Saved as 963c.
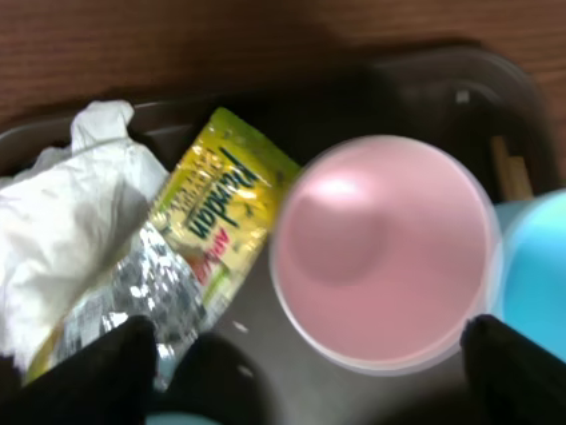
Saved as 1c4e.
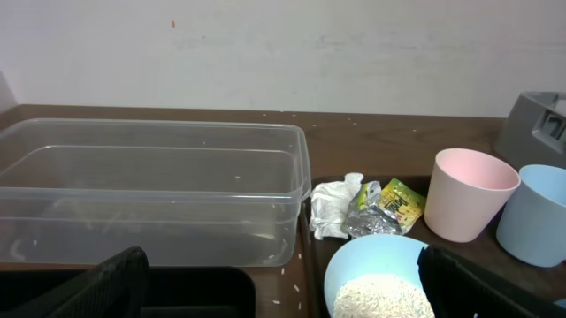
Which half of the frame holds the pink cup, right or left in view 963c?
right

